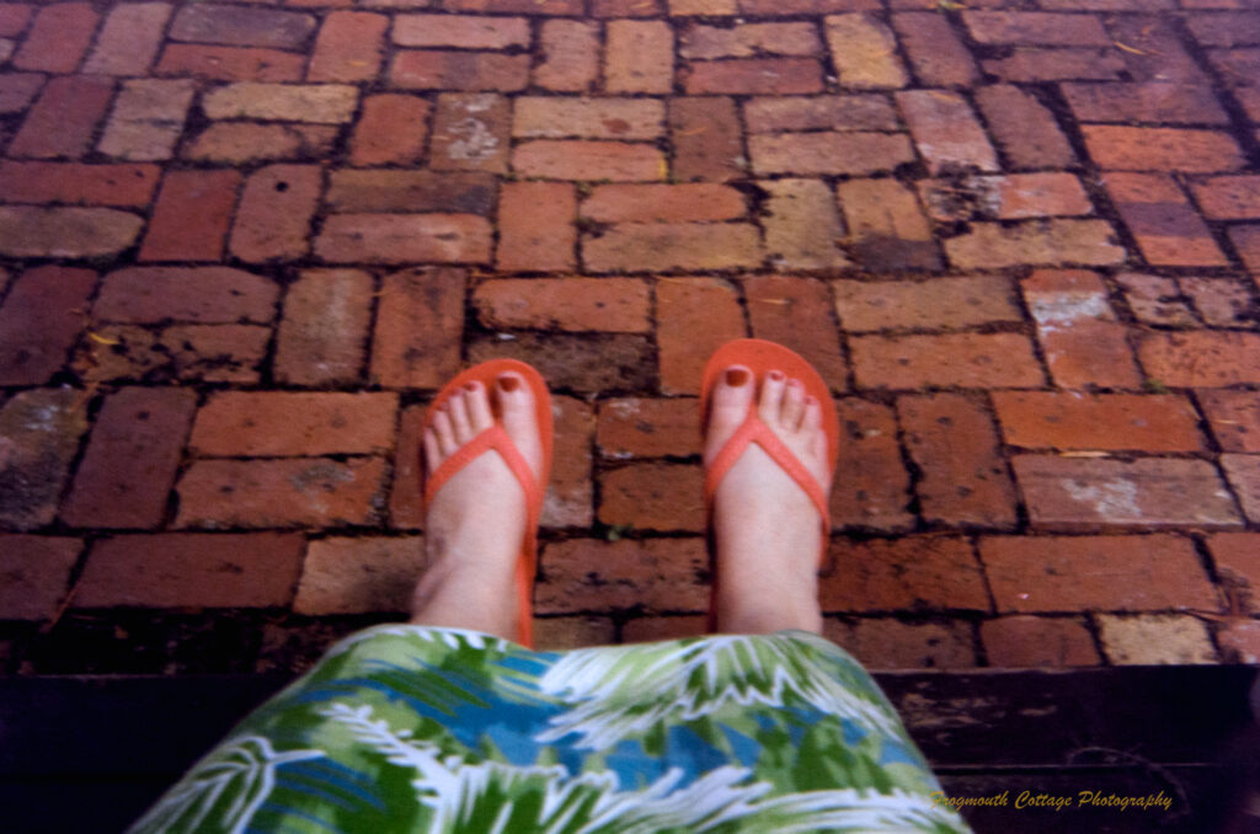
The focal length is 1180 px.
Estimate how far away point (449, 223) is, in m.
1.408
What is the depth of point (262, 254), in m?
1.365
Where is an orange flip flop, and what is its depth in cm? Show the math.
Pixel: (511, 460)
Endpoints: (487, 362), (530, 646)
Apparent size = sqrt((530 - 487)^2 + (646 - 362)^2) = 287 px
Real size ≈ 28.0 cm
Depth = focal length * real size / apparent size = 1180 * 28.0 / 287 = 115.1 cm
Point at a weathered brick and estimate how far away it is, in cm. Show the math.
Pixel: (191, 571)
Endpoints: (80, 581), (299, 566)
Apparent size = sqrt((299 - 80)^2 + (581 - 566)^2) = 220 px
Real size ≈ 21.1 cm
Depth = focal length * real size / apparent size = 1180 * 21.1 / 220 = 113.2 cm
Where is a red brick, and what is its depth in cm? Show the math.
Pixel: (1122, 492)
Endpoints: (1019, 487), (1231, 501)
Apparent size = sqrt((1231 - 1019)^2 + (501 - 487)^2) = 212 px
Real size ≈ 21.7 cm
Depth = focal length * real size / apparent size = 1180 * 21.7 / 212 = 120.8 cm
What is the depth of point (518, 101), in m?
1.554
